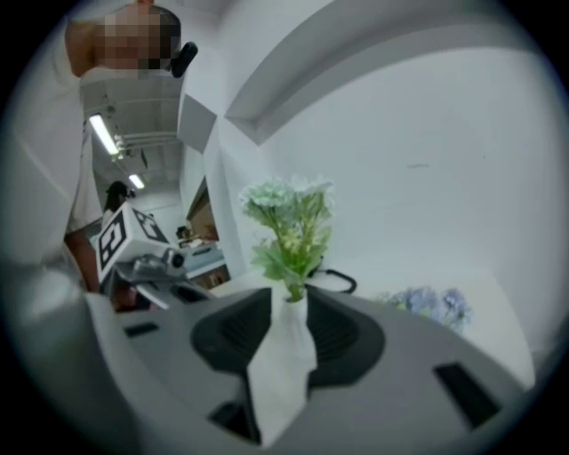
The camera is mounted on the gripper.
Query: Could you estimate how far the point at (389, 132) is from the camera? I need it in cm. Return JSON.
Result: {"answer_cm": 24.5}
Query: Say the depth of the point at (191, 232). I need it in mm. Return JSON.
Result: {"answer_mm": 3718}
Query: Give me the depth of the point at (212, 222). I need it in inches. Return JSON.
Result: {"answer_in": 66.1}
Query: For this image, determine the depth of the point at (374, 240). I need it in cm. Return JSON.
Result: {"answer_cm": 34.2}
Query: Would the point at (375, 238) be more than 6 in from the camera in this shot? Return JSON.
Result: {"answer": true}
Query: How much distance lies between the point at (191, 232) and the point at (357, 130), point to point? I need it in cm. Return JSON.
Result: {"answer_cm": 471.2}
